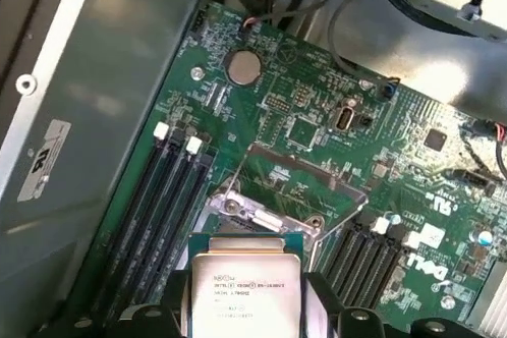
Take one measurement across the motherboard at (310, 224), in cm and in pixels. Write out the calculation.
Physical size ≈ 22.5 cm
Edges: (134, 149), (478, 296)
Size in the image = √((478 − 134)² + (296 − 149)²) = 374 px
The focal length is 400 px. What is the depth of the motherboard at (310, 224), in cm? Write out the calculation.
Distance = focal length × physical size ÷ size in the image = 400 × 22.5 ÷ 374 = 24.1 cm
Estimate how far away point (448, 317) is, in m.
0.240
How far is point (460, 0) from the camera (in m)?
0.154
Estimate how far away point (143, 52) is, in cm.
19.2
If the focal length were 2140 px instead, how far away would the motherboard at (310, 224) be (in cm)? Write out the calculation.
Distance = focal length × physical size ÷ size in the image = 2140 × 22.5 ÷ 374 = 128.7 cm
